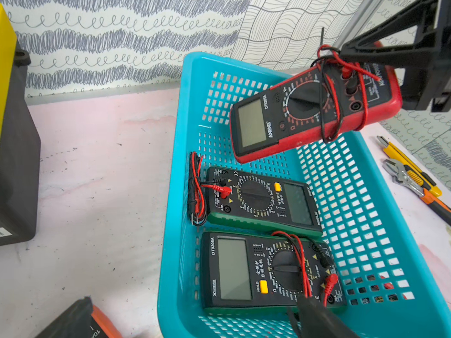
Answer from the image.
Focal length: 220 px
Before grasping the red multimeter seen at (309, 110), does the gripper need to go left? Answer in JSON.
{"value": false}
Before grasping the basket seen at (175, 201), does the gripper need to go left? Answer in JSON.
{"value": true}
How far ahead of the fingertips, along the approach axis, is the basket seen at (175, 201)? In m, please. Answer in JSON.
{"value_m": 0.100}
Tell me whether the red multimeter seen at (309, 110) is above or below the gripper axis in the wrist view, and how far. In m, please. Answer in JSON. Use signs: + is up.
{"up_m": 0.048}
